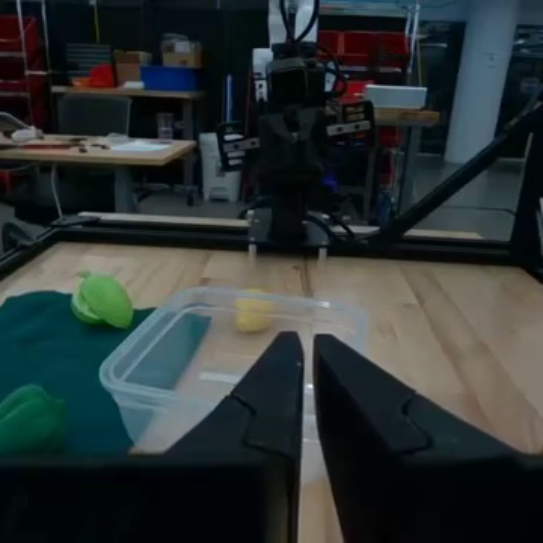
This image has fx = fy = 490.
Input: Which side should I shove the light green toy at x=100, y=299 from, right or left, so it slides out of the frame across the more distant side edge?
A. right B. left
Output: B.
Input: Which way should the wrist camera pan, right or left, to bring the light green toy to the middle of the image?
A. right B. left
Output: B.
